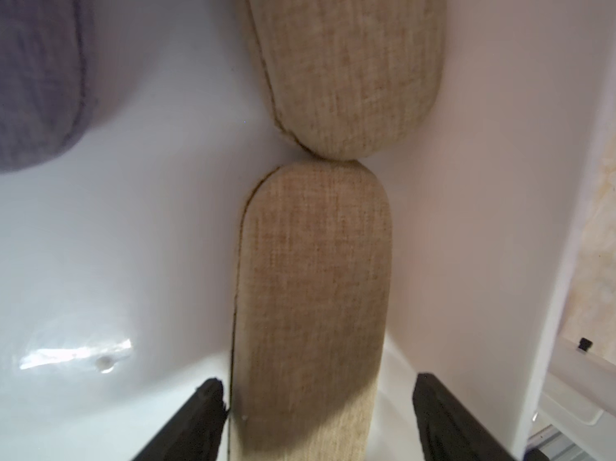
1. To get the tool pointing straight at the tan case near <313, 279>, which way do I go and by how much, in millimetres? No need to be exact.
left 1mm, up 36mm
